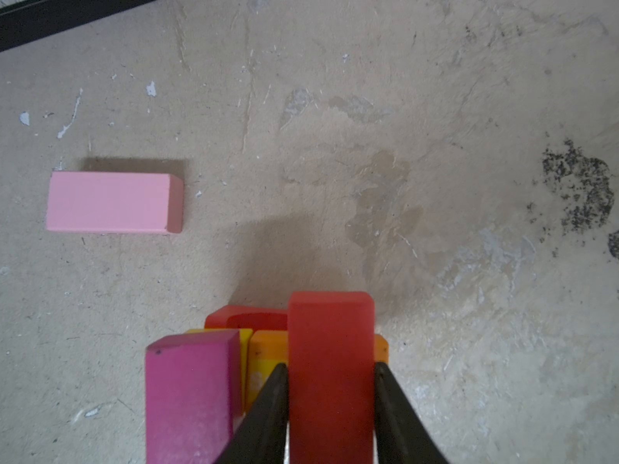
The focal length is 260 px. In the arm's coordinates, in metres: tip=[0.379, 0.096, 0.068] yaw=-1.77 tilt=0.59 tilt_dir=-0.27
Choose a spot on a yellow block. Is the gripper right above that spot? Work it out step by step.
Yellow block: pixel (246, 332)
Where the gripper would land: (326, 380)
Offset right in the image ≈ -0.034 m
Offset up in the image ≈ 0.012 m
Image right, in the arm's axes = (cos(yaw), sin(yaw)) = (cos(-1.77), sin(-1.77)) = (-0.198, -0.980)
Image up, in the arm's axes = (-sin(yaw), cos(yaw)) = (0.980, -0.198)
Move = offset right * image right + offset up * image up = -0.034 * (-0.198, -0.980) + 0.012 * (0.980, -0.198) = (0.018, 0.031) m
Goal = tip + move = (0.379, 0.096) + (0.018, 0.031) = (0.397, 0.127) m
Length of the move = sqrt(0.018^2 + 0.031^2) = 0.036 m
Lined up (within 0.02 m)? 0.036 >= 0.02, so no
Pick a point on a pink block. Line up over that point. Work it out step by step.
Pink block: pixel (96, 202)
Where the gripper would land: (326, 380)
Offset right in the image ≈ -0.117 m
Offset up in the image ≈ 0.070 m
Image right, in the arm's axes = (cos(yaw), sin(yaw)) = (cos(-1.77), sin(-1.77)) = (-0.198, -0.980)
Image up, in the arm's axes = (-sin(yaw), cos(yaw)) = (0.980, -0.198)
Move = offset right * image right + offset up * image up = -0.117 * (-0.198, -0.980) + 0.070 * (0.980, -0.198) = (0.092, 0.101) m
Goal = tip + move = (0.379, 0.096) + (0.092, 0.101) = (0.471, 0.197) m
Length of the move = sqrt(0.092^2 + 0.101^2) = 0.137 m
Lined up before moving (within 0.02 m)? 0.137 >= 0.02, so no
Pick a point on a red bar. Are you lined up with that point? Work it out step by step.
Red bar: pixel (341, 340)
Where the gripper would land: (326, 380)
Offset right in the image ≈ 0.005 m
Offset up in the image ≈ 0.016 m
Image right, in the arm's axes = (cos(yaw), sin(yaw)) = (cos(-1.77), sin(-1.77)) = (-0.198, -0.980)
Image up, in the arm's axes = (-sin(yaw), cos(yaw)) = (0.980, -0.198)
Move = offset right * image right + offset up * image up = 0.005 * (-0.198, -0.980) + 0.016 * (0.980, -0.198) = (0.015, -0.008) m
Goal = tip + move = (0.379, 0.096) + (0.015, -0.008) = (0.394, 0.088) m
Length of the move = sqrt(0.015^2 + (-0.008)^2) = 0.017 m
Lined up (within 0.02 m)? 0.017 < 0.02, so yes
